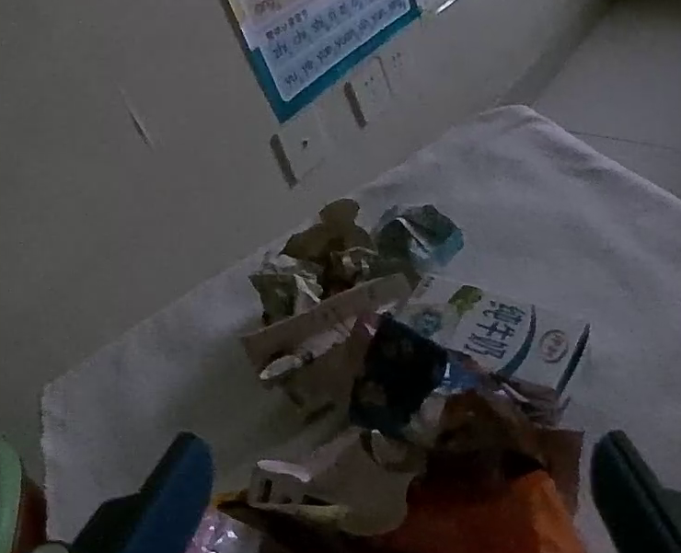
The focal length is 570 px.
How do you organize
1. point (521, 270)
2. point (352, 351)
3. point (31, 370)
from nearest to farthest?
1. point (352, 351)
2. point (521, 270)
3. point (31, 370)

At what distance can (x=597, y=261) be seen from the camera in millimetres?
356

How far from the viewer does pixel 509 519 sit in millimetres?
204

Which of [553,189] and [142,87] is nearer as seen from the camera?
[553,189]

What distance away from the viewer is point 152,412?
403 millimetres

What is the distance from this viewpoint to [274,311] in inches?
14.49

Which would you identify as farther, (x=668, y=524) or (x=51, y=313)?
(x=51, y=313)

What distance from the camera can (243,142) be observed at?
76.8 cm

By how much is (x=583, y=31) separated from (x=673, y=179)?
780 millimetres

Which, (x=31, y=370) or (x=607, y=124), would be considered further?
(x=607, y=124)

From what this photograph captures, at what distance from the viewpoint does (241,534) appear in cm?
25.0

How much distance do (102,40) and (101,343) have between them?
1.205 feet

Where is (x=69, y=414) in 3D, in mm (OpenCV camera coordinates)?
(-234, 114, 433)

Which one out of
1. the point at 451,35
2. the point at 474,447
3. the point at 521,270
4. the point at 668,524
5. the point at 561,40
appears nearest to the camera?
the point at 668,524

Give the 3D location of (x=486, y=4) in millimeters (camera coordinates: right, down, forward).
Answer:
(308, -607, 1118)

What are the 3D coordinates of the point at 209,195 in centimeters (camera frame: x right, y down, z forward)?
(-17.9, -10.9, 74.9)

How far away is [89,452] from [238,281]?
0.191 meters

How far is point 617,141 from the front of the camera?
114.2 centimetres

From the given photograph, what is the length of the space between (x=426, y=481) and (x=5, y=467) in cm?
33.9

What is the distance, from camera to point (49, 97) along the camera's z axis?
1.805 feet

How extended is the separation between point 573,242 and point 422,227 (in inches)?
4.29

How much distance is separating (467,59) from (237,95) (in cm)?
58.9

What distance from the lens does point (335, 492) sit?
238 mm
